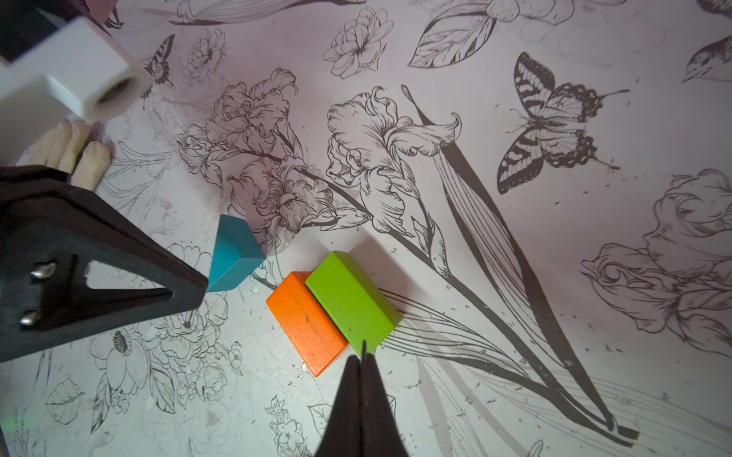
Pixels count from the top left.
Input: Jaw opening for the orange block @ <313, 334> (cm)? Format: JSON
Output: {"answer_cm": 3.1}
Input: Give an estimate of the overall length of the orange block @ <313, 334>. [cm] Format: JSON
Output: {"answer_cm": 6.0}
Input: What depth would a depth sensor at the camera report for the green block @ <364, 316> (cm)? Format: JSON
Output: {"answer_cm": 16.4}
